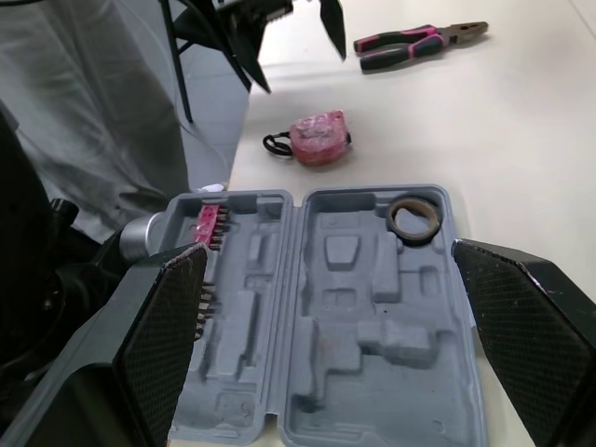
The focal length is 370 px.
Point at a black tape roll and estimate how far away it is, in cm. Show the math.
Pixel: (416, 205)
Edge pixels: (396, 200), (432, 236)
Apparent size = √((432 − 396)² + (236 − 200)²) = 51 px
Real size ≈ 4.2 cm
Depth = focal length × real size / apparent size = 370 × 4.2 / 51 = 30.5 cm
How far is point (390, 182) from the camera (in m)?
0.336
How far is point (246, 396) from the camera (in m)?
0.240
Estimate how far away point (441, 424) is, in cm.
22.0
